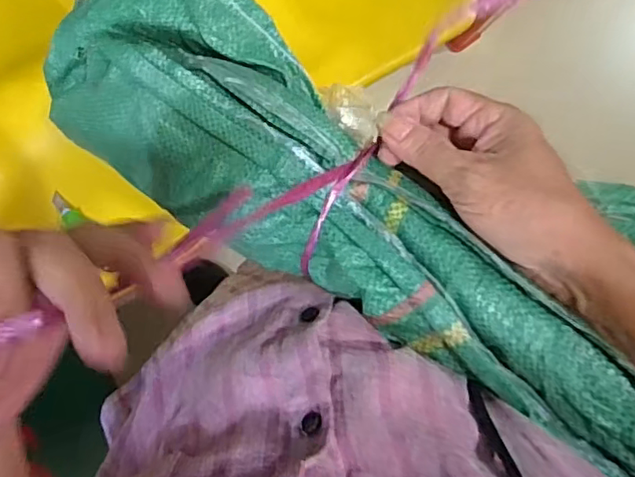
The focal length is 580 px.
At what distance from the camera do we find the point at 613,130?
1.706m

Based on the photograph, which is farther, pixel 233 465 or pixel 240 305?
pixel 240 305

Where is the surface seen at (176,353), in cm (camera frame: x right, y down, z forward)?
(-9.9, 7.7, 39.9)

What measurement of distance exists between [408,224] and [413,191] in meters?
0.022

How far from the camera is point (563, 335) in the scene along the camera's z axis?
1.130ft

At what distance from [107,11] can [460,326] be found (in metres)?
0.292

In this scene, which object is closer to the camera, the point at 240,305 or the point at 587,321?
the point at 587,321

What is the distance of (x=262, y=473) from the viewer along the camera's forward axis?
29.3 centimetres

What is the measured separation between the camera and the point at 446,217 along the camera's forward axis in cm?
35.2

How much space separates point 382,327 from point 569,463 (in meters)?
0.103

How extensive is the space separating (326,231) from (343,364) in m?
0.076

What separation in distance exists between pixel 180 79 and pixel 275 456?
208 mm

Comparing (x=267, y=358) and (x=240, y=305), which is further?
(x=240, y=305)

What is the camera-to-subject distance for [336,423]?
1.006ft

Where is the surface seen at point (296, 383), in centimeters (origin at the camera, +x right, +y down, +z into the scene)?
(-1.5, 7.4, 32.6)

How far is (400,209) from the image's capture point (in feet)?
1.162

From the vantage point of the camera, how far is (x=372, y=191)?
35.9 cm

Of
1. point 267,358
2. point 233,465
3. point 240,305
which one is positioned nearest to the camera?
point 233,465

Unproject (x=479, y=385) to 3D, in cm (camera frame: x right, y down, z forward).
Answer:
(8.1, 7.6, 36.2)

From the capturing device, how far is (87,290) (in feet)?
0.605

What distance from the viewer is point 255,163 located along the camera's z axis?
1.181 feet

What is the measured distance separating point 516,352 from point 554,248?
0.186 feet

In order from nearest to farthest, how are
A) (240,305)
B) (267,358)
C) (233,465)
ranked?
(233,465) < (267,358) < (240,305)
